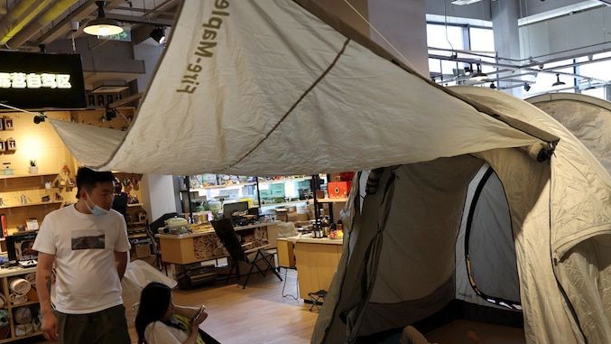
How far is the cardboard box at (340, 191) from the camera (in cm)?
718.4
